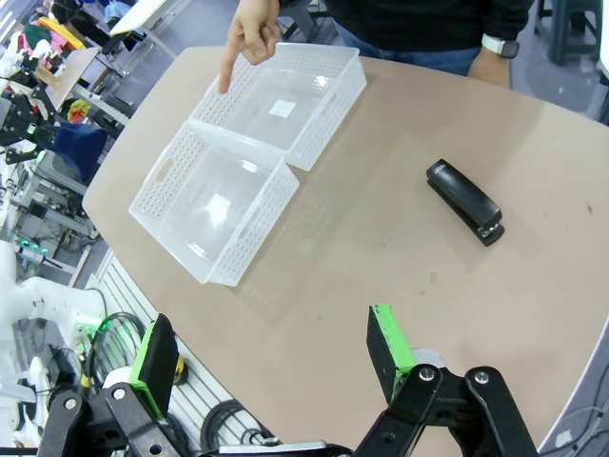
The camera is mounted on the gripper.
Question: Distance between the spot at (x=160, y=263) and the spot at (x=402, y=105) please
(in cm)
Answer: 51.9 centimetres

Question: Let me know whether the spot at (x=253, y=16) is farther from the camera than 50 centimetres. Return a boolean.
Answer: false

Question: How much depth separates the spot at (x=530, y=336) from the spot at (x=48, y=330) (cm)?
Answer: 210.2 centimetres

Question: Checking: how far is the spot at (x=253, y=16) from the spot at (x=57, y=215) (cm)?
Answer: 258.6 centimetres

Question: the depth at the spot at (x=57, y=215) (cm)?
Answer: 218.6 centimetres

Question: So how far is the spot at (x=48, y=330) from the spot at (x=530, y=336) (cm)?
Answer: 339.6 centimetres

